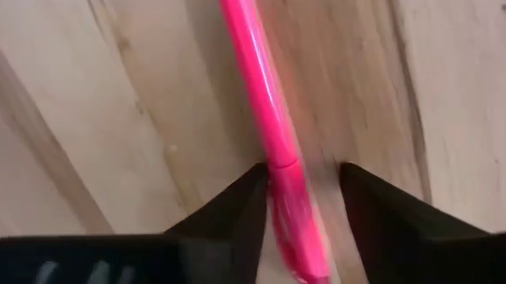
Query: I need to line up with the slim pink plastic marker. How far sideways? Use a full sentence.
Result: With respect to the gripper tips, the lateral displacement of the slim pink plastic marker is 0.006 meters left.
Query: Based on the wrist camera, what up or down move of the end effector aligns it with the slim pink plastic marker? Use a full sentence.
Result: The up/down offset of the slim pink plastic marker from the tool axis, in the end effector's frame, is 0.012 meters down.
